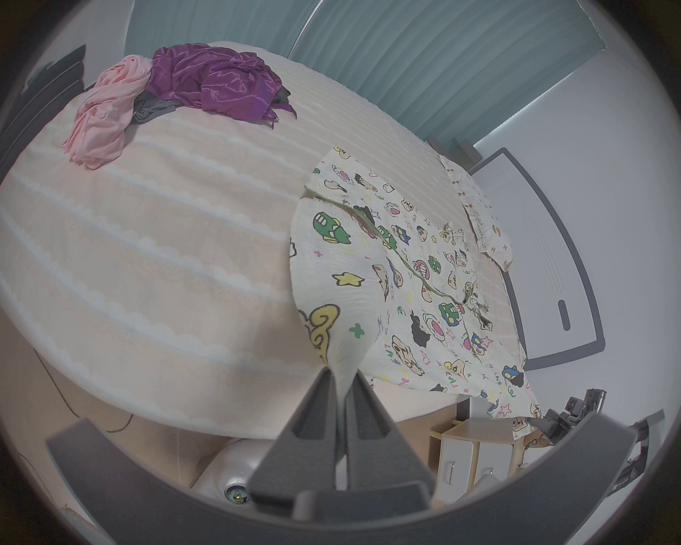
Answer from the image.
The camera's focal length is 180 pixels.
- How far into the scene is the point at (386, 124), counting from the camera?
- 76.0 centimeters
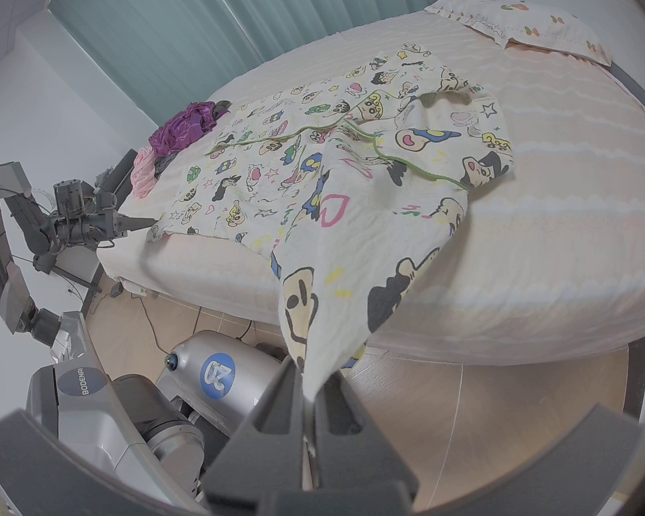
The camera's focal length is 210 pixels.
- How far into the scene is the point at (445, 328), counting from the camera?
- 15.7 centimeters
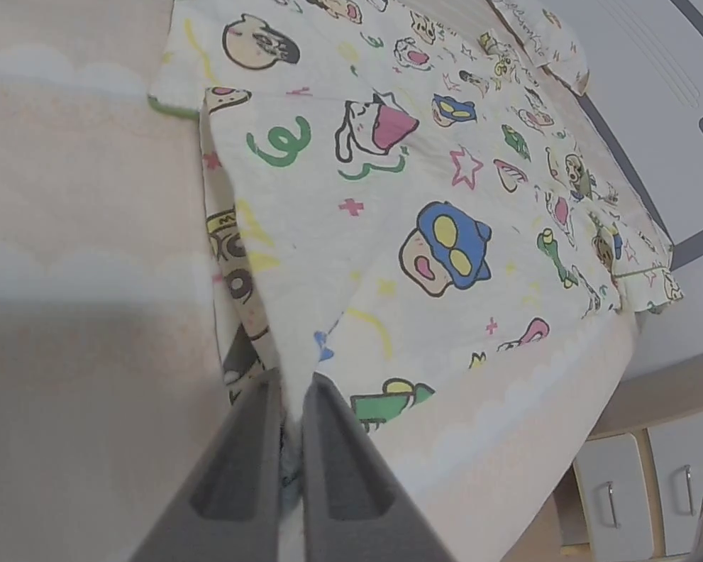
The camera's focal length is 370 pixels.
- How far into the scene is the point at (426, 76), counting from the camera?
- 25.0 centimeters
